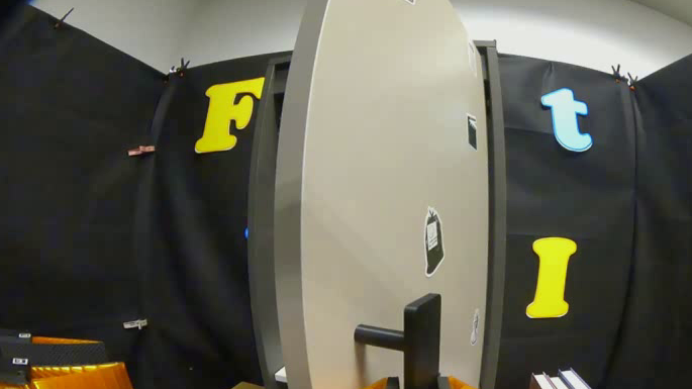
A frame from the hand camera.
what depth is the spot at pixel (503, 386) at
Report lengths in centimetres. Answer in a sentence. The spot at pixel (503, 386) has a depth from the camera of 85.1 centimetres.
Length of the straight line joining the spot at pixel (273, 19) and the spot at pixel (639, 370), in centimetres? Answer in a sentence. Taking depth into account, the spot at pixel (273, 19) and the spot at pixel (639, 370) are 216.0 centimetres apart.
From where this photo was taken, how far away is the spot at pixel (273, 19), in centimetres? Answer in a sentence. Seen from the camera, the spot at pixel (273, 19) lies at a depth of 125.1 centimetres.
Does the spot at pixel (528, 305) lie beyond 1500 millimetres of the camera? No.
